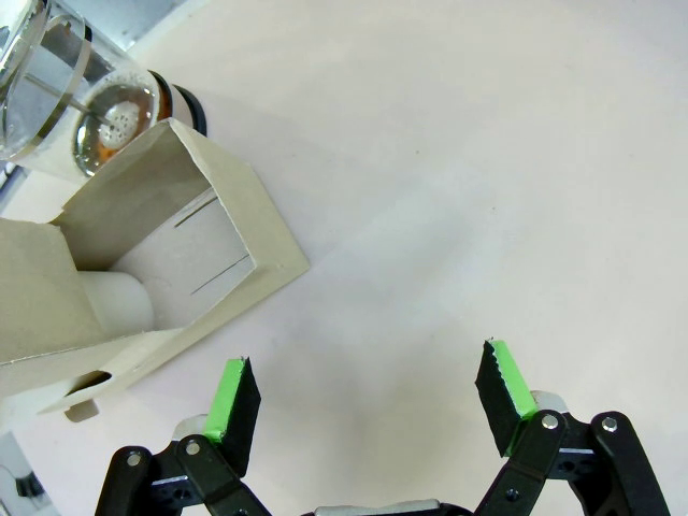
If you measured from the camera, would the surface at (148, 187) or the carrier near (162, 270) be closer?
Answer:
That would be the surface at (148, 187).
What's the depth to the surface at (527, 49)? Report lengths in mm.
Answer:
Close to 229 mm.
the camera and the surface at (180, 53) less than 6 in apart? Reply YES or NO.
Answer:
NO
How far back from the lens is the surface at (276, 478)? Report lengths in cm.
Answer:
23.6 cm from the camera.
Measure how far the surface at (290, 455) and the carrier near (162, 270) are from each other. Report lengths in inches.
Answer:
Roughly 6.1 in in a straight line.
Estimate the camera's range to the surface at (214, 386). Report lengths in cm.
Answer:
The depth is 24.6 cm.
